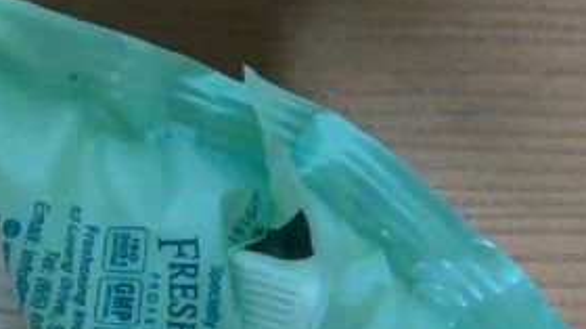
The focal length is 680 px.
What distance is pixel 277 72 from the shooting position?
0.130 m

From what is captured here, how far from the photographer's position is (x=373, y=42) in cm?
13.3

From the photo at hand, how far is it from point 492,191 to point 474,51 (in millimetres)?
29

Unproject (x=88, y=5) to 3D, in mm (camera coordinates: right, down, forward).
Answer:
(-37, -29, 120)

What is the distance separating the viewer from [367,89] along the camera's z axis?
0.441 ft

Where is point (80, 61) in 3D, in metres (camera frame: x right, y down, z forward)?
(-0.030, -0.014, 0.091)

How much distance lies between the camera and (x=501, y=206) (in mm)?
146

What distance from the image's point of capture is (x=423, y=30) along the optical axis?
0.440 feet

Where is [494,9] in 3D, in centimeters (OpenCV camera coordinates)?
(3.8, -3.0, 13.6)

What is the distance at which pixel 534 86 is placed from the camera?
0.463 feet

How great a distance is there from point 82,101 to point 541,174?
98 mm

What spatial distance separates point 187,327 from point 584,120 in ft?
0.344

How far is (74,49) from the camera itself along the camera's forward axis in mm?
92

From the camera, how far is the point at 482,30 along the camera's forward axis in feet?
0.447

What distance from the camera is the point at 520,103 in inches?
5.57
